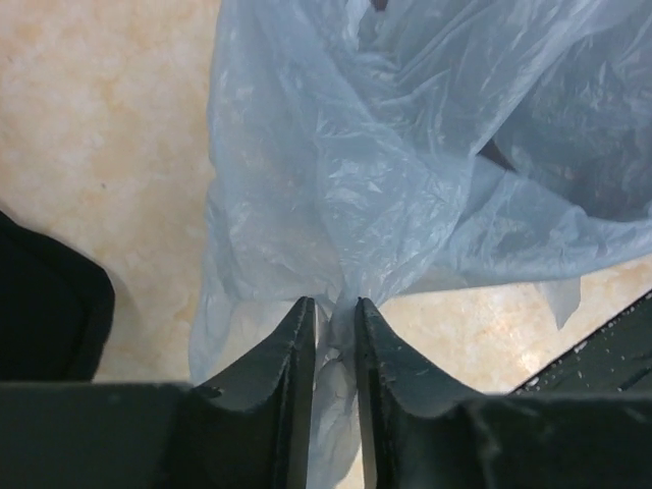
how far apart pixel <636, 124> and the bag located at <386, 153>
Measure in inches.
5.3 inches
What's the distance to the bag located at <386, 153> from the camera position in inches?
6.5 inches
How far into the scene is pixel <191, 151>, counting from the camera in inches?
17.9 inches
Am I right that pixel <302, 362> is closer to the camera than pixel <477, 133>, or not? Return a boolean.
true
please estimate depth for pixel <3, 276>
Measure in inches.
15.7 inches
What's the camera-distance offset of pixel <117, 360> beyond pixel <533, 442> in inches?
15.7 inches
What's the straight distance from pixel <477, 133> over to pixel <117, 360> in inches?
15.6 inches
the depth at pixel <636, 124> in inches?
8.1 inches
